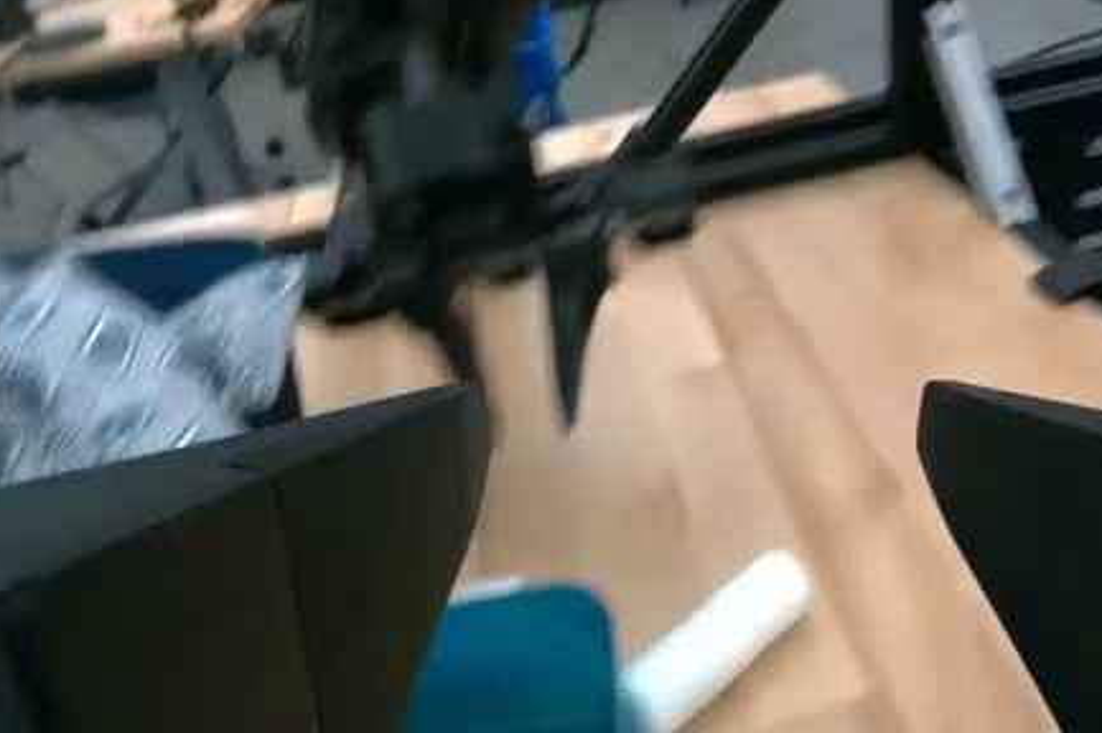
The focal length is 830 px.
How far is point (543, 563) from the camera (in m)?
0.356
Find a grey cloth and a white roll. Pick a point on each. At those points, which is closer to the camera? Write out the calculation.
Grey cloth: at (6, 375), depth ~ 19.7 cm
White roll: at (673, 680), depth ~ 27.9 cm
Depths: 19.7 < 27.9
Answer: grey cloth
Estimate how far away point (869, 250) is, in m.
0.510
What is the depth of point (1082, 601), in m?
0.080
